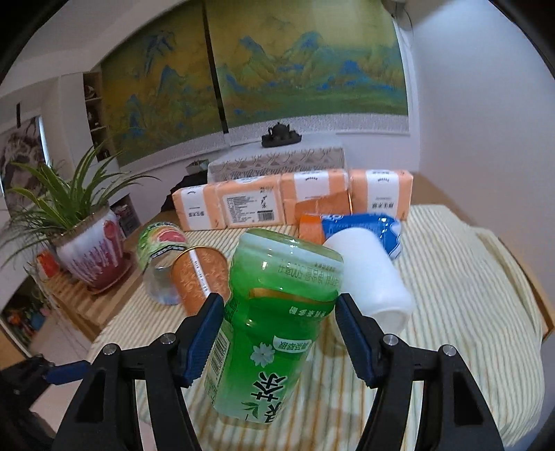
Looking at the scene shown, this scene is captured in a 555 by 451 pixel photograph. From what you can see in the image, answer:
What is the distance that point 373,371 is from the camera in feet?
0.201

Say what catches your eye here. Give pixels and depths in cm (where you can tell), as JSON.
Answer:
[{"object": "white cup", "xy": [373, 281], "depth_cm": 15.0}, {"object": "translucent green cup", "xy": [273, 326], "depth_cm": 9.6}, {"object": "striped tablecloth", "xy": [468, 298]}]

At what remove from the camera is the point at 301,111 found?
142.6 cm

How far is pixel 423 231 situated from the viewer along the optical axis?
0.297 m

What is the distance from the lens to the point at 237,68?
126.3 centimetres

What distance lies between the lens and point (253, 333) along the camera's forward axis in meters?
0.096

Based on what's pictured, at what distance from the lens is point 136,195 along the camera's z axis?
6.939 feet

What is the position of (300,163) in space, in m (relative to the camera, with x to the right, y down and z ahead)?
(0.106, -0.370, 0.976)

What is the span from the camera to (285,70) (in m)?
1.242

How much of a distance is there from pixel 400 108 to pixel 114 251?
73.60 inches

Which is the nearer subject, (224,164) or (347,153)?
(224,164)

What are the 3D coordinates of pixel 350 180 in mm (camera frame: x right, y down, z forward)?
(116, -96, 318)

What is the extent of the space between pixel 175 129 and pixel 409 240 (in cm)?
204.0

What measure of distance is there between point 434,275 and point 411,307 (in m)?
0.124

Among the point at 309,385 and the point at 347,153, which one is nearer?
the point at 309,385

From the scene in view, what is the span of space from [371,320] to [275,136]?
49.41 inches

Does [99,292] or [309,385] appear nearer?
[309,385]

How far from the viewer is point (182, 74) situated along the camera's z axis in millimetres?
1304
